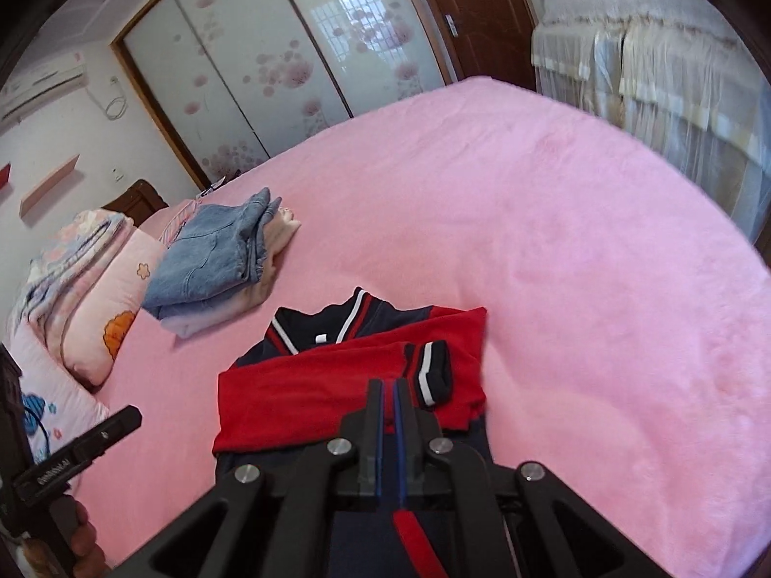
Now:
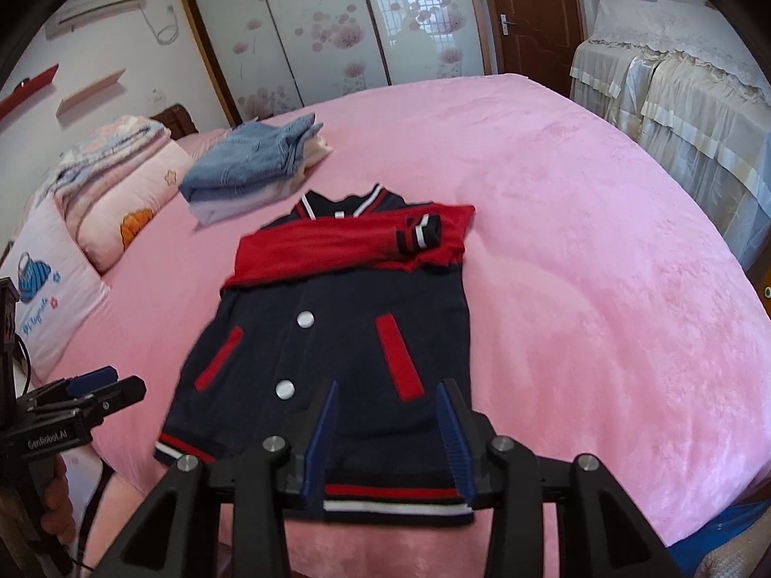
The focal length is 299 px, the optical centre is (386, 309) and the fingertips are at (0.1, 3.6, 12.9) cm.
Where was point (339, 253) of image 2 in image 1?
[331, 414]
